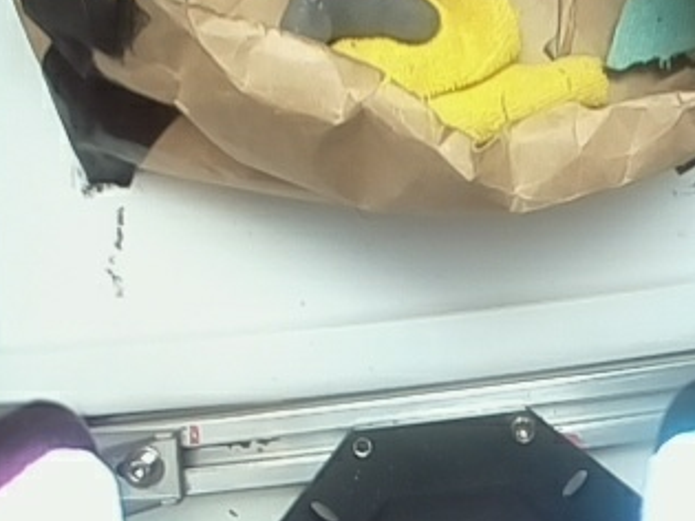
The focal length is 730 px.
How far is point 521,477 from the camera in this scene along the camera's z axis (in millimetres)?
257

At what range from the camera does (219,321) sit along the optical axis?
0.29 meters

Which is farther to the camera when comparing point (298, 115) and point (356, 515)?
point (356, 515)

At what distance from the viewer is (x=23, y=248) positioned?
300 mm

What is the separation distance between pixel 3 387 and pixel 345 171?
0.20 meters

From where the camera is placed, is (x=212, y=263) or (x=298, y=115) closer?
(x=298, y=115)

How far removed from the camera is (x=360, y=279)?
0.953 ft

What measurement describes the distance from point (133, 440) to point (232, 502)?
0.05m

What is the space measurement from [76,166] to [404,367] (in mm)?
157

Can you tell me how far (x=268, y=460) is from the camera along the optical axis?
29.6 cm

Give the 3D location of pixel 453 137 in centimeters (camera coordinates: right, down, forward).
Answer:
(2.5, -2.9, 17.1)

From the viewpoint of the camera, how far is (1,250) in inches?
11.83

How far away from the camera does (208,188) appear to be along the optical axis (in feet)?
0.97

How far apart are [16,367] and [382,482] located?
6.14 inches

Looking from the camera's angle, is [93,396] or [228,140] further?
[93,396]

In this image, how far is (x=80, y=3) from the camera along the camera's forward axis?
0.577 feet

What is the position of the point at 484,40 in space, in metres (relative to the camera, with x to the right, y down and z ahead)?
(0.051, -0.081, 0.264)

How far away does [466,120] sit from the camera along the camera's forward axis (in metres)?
0.26

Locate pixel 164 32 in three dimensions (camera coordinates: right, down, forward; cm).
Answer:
(-4.5, -5.5, 17.4)

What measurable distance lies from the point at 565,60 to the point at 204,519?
0.759 ft

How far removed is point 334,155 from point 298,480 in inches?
6.24
